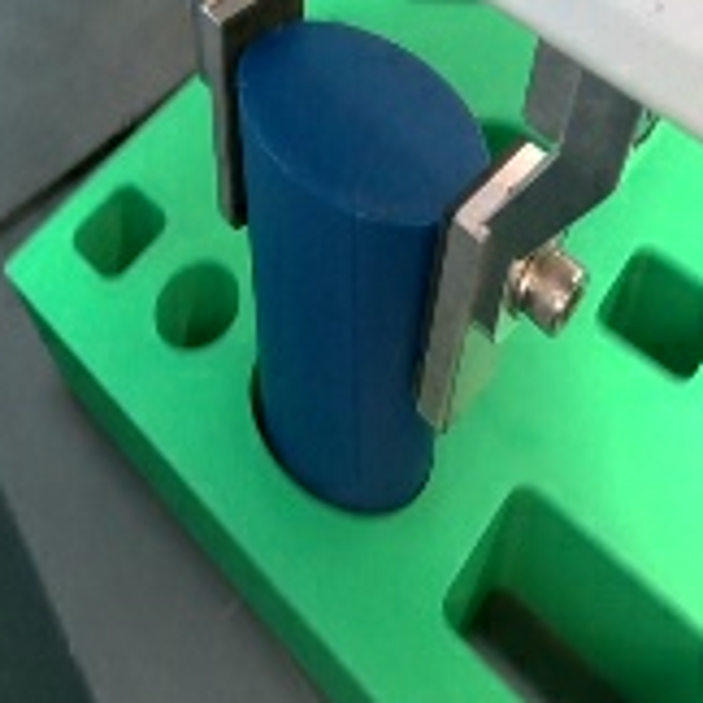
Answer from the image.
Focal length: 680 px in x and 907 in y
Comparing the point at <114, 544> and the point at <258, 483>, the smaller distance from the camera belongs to the point at <258, 483>.
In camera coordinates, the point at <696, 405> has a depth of 0.176 m.
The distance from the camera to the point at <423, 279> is 0.121 m.
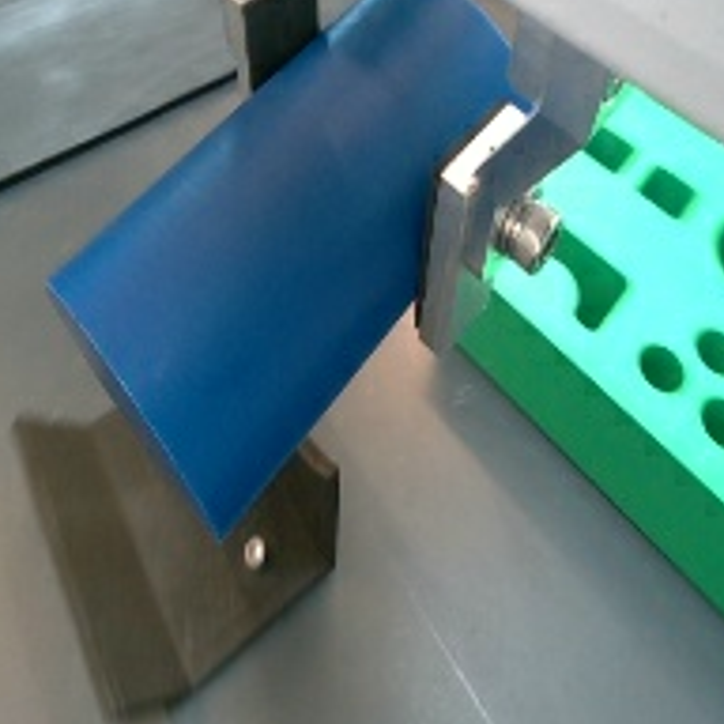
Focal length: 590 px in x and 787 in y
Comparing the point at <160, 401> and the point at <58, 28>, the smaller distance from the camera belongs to the point at <160, 401>.
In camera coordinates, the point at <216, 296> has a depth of 0.114 m.
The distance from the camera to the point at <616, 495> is 0.304 m.
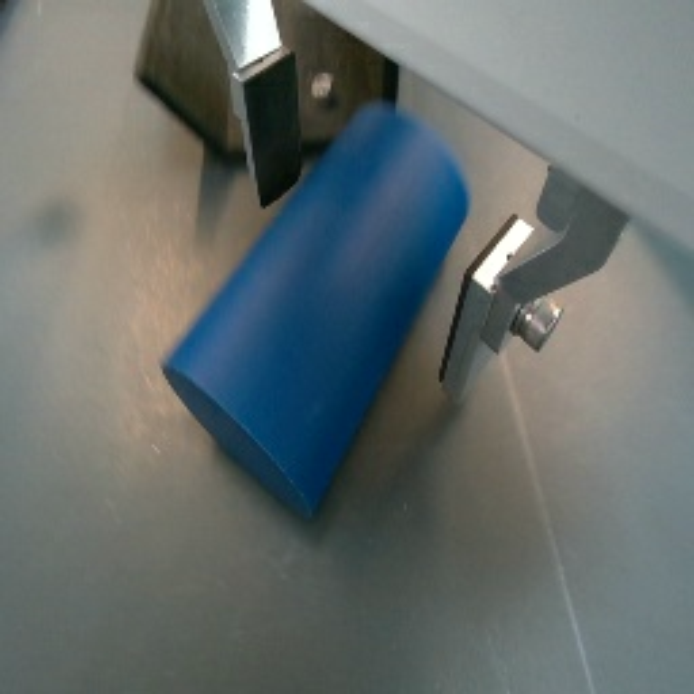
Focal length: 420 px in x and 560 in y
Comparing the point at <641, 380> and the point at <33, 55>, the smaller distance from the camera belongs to the point at <641, 380>.
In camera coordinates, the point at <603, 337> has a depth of 0.149 m.
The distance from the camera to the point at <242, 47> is 0.132 m.
